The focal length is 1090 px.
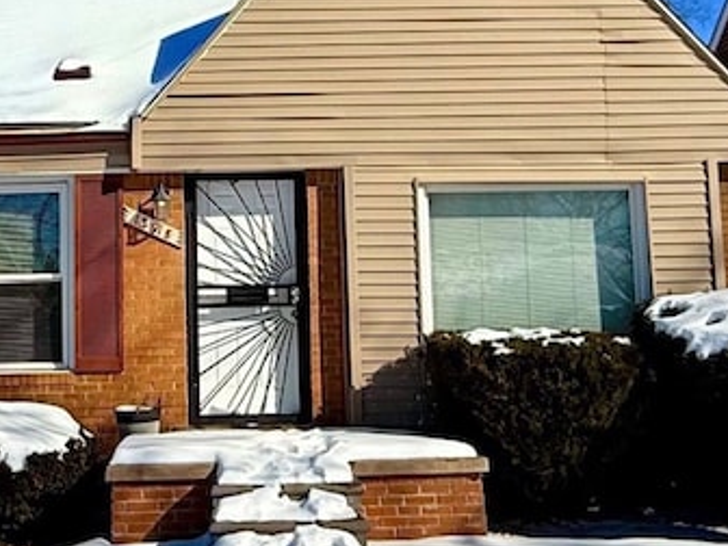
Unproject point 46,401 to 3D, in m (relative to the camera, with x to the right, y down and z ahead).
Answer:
(-2.60, 1.05, 8.91)

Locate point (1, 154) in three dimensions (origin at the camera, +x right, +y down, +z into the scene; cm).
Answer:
(-301, -98, 891)

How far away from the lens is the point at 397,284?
899cm

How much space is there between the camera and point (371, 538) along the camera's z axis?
7.11 metres

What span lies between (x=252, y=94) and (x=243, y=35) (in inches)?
20.1

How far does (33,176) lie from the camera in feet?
29.4

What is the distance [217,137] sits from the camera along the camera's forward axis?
29.5 ft

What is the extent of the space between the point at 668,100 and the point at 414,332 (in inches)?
117

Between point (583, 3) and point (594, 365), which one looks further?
point (583, 3)

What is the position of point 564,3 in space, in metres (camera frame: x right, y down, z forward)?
(1.73, -2.33, 9.31)

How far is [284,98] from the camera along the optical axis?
9.08m

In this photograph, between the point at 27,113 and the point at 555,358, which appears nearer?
the point at 555,358

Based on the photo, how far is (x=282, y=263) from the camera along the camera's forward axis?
30.3 ft

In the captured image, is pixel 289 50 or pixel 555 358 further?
pixel 289 50

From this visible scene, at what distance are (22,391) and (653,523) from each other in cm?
503

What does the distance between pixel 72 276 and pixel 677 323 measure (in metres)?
4.79

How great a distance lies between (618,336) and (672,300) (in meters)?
0.60

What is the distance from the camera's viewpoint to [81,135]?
8878 millimetres

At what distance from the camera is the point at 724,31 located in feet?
54.8

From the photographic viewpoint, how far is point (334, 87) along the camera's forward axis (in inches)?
360

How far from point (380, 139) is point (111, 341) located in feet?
9.12
